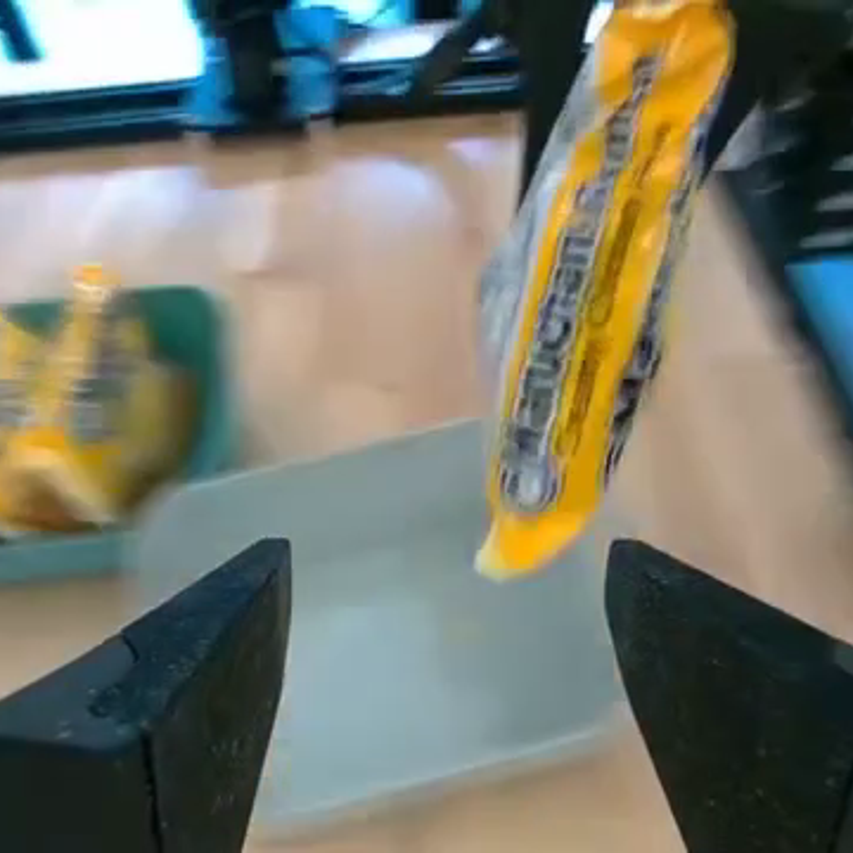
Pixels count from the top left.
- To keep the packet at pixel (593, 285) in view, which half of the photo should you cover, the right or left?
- Left.
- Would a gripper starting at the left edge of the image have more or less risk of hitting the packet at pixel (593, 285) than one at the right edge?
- Less.
